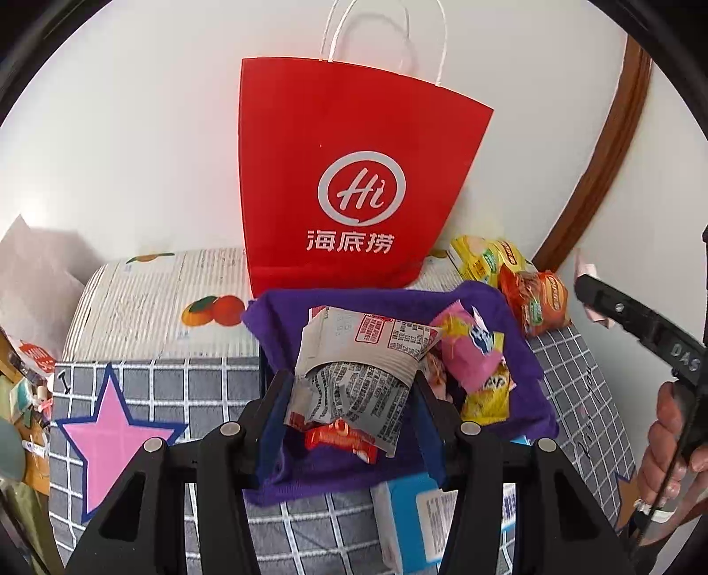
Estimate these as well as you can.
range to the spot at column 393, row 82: 16 centimetres.
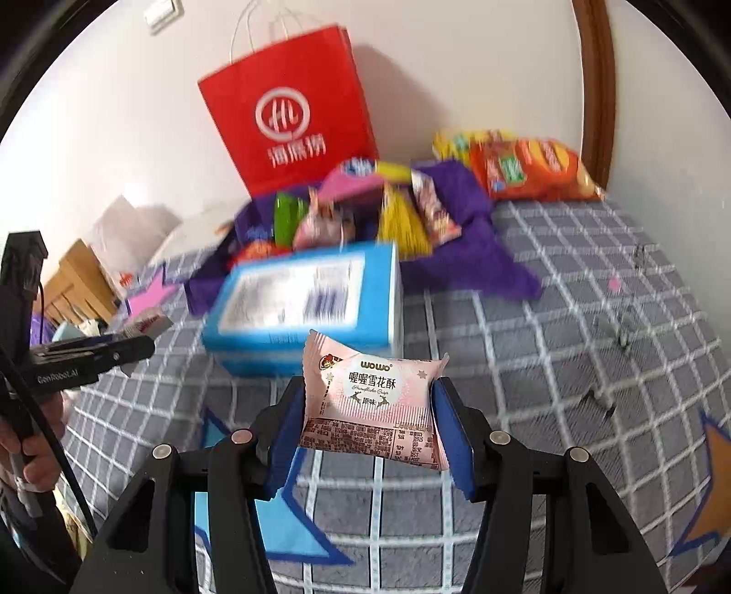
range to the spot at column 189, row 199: 53 centimetres.
